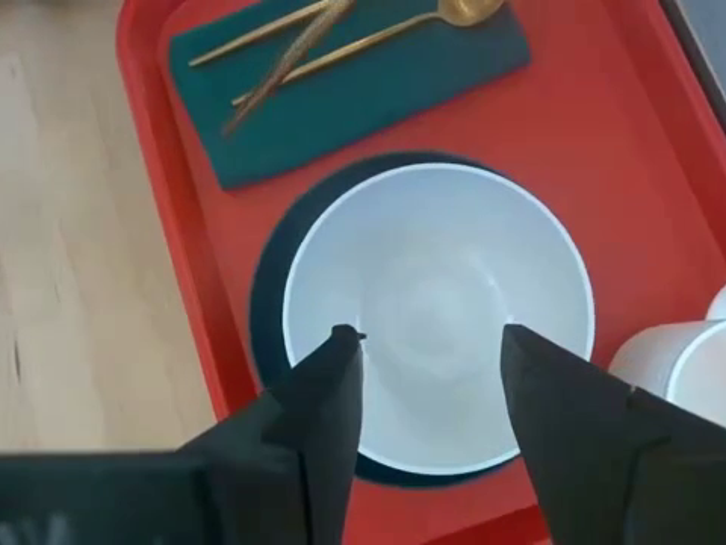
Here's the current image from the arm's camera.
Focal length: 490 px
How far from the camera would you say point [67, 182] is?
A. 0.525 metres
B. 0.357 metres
B
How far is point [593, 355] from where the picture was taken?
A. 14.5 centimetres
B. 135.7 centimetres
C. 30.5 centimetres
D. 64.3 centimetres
C
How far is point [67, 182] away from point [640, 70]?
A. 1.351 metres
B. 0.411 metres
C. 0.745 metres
B
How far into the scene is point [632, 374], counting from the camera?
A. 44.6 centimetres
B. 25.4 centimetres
B
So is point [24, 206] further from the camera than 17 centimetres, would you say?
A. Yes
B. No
A
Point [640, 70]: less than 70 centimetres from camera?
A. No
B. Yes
B
